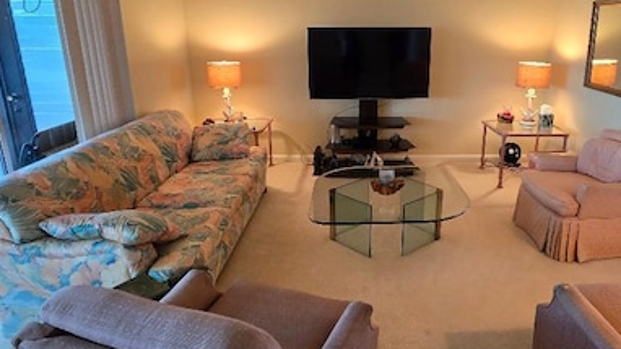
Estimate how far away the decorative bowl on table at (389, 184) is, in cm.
315.6
